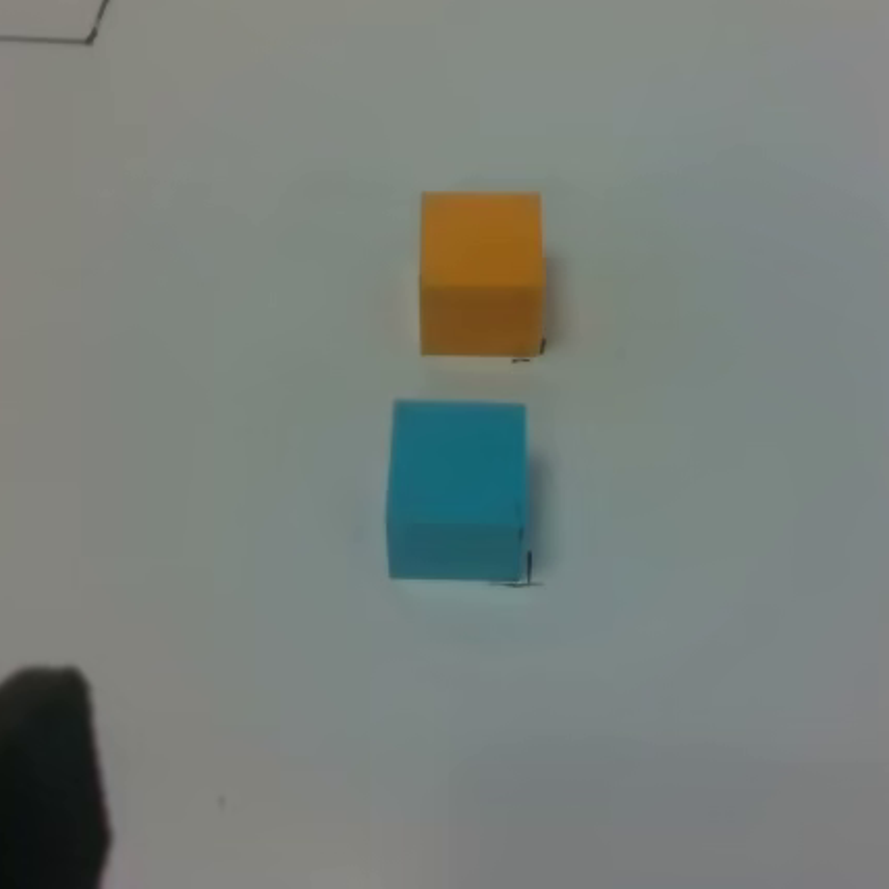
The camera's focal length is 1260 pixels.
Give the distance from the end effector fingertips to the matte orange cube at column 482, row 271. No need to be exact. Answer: 30 cm
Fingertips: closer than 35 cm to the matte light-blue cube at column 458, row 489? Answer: yes
